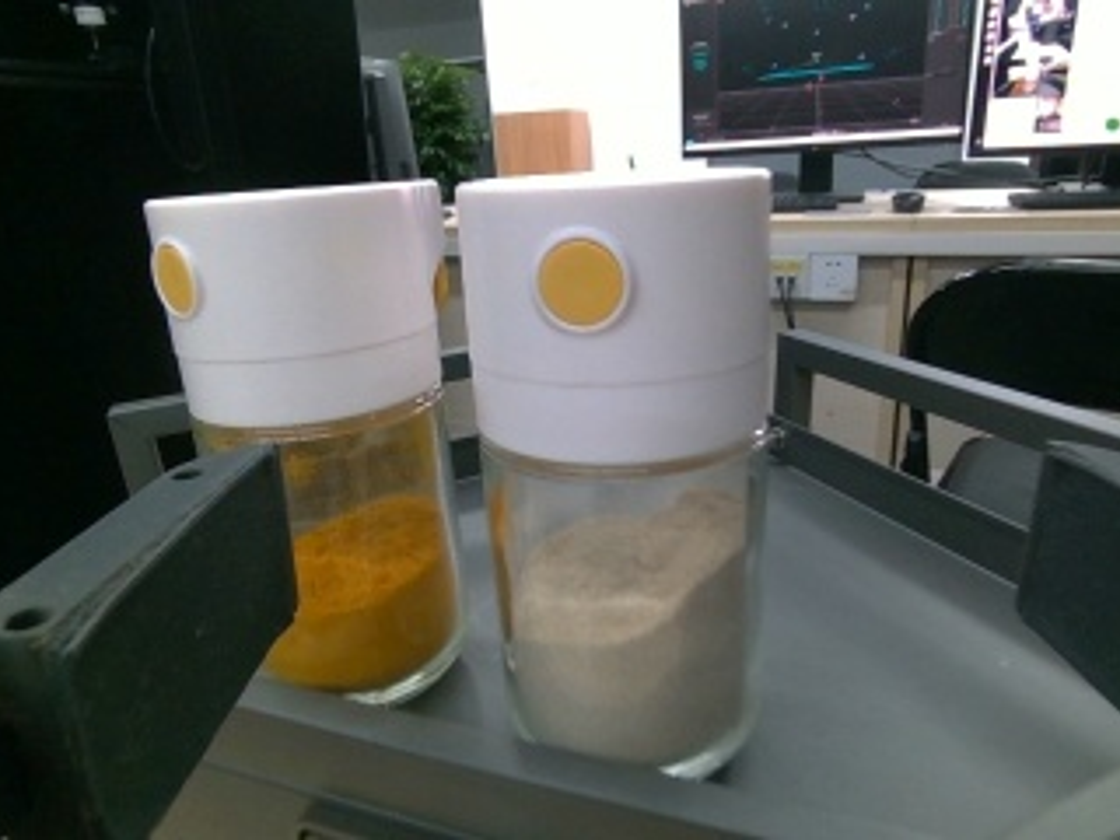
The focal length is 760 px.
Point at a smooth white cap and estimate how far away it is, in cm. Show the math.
Location: (292, 271)
Edge pixels: (170, 316), (432, 296)
Size in the image = √((432 - 170)² + (316 - 296)²) = 263 px
Actual size ≈ 6.0 cm
Distance from the camera = focal length × actual size / size in the image = 760 × 6.0 / 263 = 17.3 cm
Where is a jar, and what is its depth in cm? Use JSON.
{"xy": [617, 260], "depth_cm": 13.6}
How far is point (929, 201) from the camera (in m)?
1.619
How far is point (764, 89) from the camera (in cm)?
173.3
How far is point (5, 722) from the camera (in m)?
0.057
